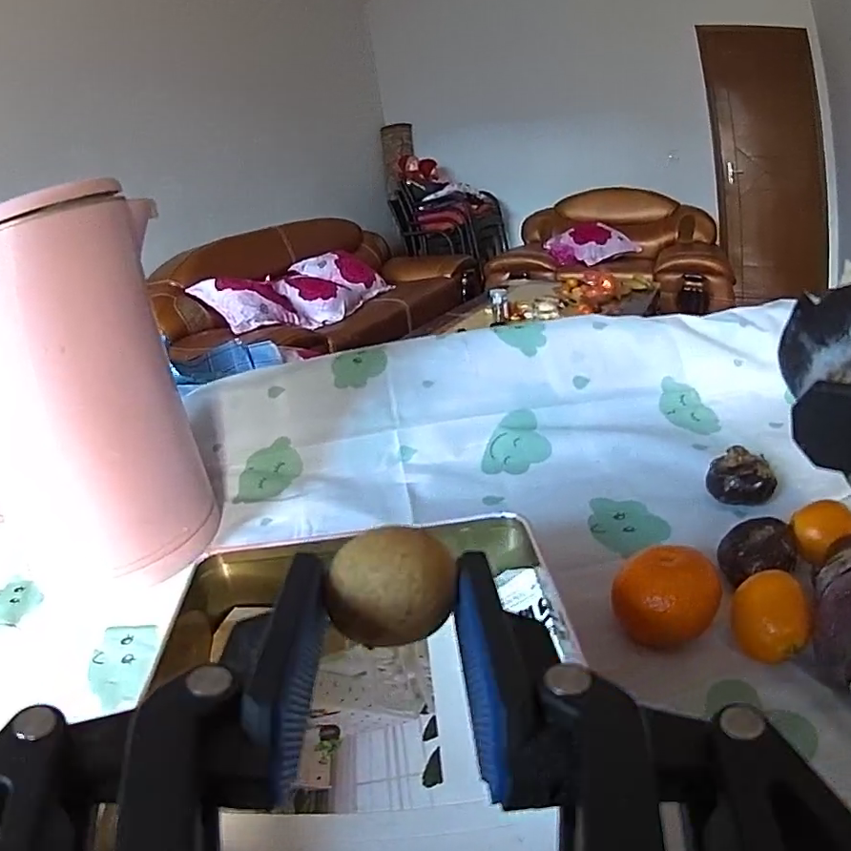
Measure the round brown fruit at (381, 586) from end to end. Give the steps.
Real size ≈ 2.5 cm
Edge pixels: (326, 586), (455, 586)
Size in pixels = 455 - 326 = 129 px
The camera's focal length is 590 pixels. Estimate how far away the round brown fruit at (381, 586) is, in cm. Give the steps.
Distance = focal length · real size / size in pixels = 590 · 2.5 / 129 = 11.4 cm
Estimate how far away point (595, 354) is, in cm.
44.6
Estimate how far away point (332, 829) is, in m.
0.160
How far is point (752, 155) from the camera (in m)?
3.291
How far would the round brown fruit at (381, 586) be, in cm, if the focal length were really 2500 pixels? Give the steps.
Distance = focal length · real size / size in pixels = 2500 · 2.5 / 129 = 48.4 cm
